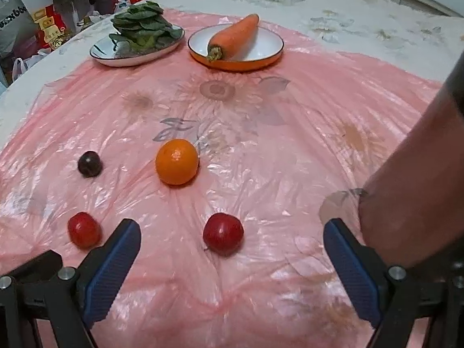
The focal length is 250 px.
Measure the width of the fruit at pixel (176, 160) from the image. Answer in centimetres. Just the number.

4.2

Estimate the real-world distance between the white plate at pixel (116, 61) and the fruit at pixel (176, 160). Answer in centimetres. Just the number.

26.4

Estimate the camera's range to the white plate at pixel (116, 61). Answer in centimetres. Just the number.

37.4

